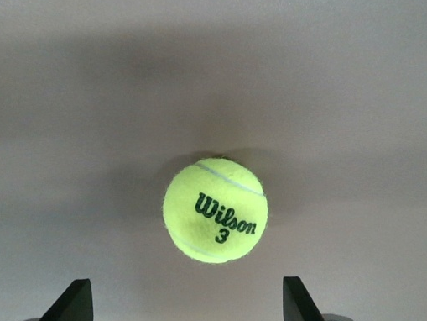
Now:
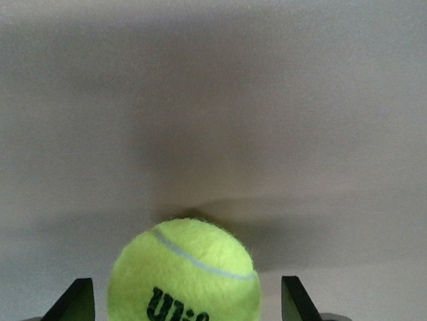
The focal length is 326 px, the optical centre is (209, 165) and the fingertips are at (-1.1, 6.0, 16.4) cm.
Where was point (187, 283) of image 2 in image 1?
[221, 190]
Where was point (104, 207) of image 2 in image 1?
[156, 155]
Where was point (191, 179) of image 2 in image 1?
[221, 133]
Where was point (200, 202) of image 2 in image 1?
[226, 150]
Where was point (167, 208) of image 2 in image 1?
[203, 154]
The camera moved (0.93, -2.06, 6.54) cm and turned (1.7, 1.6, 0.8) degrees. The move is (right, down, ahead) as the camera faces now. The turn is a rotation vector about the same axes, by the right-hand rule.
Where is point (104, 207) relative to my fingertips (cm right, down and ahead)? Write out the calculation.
Match in image 1: (156, 155)
Lens distortion: small
Without the rotation = (156, 155) rotated by (-1.7, -1.6, -0.8) degrees = (147, 165)
Disparity in x = 147 - 104 = 43 px
Pixels from centre = 147 - 209 = -62 px
Depth = (focal length * move right - pixels from centre * move ahead) / disparity = (326 * 0.93 - (-62) * 6.54) / 43 = (303.18 - (-405.48)) / 43 = 708.66 / 43 = 16.5 cm
Right of the camera = (x - centre x) * depth / focal length = (104 - 209) * 16.5 / 326 = -5.3 cm
Down from the camera = (y - centre y) * depth / focal length = (207 - 165) * 16.5 / 326 = 2.1 cm
From the fingertips = (right, down, depth) - fingertips = (-5.3, 2.1, 16.5) - (-1.1, 6.0, 16.4) = (-4.2, -3.9, 0.1) cm
Would closing now pinch that exact spot? no
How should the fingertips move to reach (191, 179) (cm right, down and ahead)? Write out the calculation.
Match in image 1: (221, 133)
Lens distortion: small
Without the rotation = (221, 133) rotated by (-1.7, -1.6, -0.8) degrees = (211, 143)
Disparity in y = 143 - 179 = -36 px
Pixels from centre = 143 - 165 = -22 px
Depth = (focal length * move down - pixels from centre * move ahead) / disparity = (326 * (-2.06) - (-22) * 6.54) / (-36) = (-671.56 - (-143.88)) / (-36) = -527.68 / (-36) = 14.7 cm
Right of the camera = (x - centre x) * depth / focal length = (191 - 209) * 14.7 / 326 = -0.8 cm
Down from the camera = (y - centre y) * depth / focal length = (179 - 165) * 14.7 / 326 = 0.6 cm
From the fingertips = (right, down, depth) - fingertips = (-0.8, 0.6, 14.7) - (-1.1, 6.0, 16.4) = (0.3, -5.4, -1.7) cm
Would closing now pinch that exact spot? no
